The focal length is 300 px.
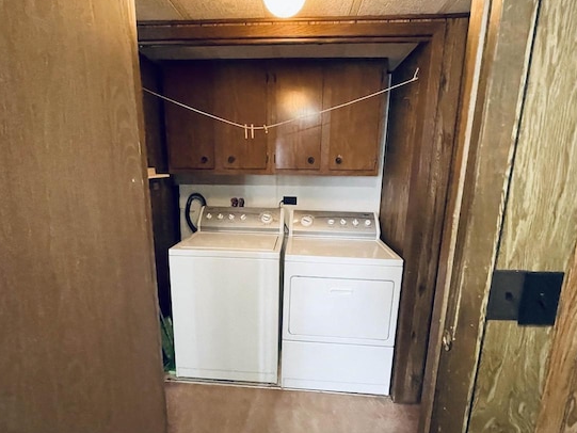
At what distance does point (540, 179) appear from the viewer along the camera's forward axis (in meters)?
0.65

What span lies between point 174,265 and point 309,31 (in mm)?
1587

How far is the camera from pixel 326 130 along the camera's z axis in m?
2.24

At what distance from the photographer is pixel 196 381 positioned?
2064 millimetres

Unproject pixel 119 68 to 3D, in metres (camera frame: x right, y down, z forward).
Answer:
(-0.41, -0.36, 0.75)

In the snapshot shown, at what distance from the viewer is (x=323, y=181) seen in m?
2.58

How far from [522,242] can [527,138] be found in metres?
0.22

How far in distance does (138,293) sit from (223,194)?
6.02 ft

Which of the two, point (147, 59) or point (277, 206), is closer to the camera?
point (147, 59)

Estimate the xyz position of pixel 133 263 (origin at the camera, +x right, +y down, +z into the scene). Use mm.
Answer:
(-424, 131, 813)

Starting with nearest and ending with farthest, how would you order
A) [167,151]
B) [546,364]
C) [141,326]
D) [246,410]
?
1. [546,364]
2. [141,326]
3. [246,410]
4. [167,151]

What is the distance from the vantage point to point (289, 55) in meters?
2.13

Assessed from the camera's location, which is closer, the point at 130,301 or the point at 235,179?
the point at 130,301

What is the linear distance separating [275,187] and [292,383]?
1.51 m

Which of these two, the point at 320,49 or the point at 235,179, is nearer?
the point at 320,49

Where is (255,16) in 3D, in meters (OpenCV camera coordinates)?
(-0.18, -1.06, 1.67)

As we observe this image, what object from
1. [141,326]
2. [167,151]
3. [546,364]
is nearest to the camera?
[546,364]

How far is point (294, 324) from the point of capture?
1.95 meters

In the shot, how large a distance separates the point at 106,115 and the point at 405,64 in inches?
77.8

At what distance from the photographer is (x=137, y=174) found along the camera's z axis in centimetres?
82

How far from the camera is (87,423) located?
663 mm

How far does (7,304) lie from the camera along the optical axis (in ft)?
1.59

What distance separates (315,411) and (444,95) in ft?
6.49
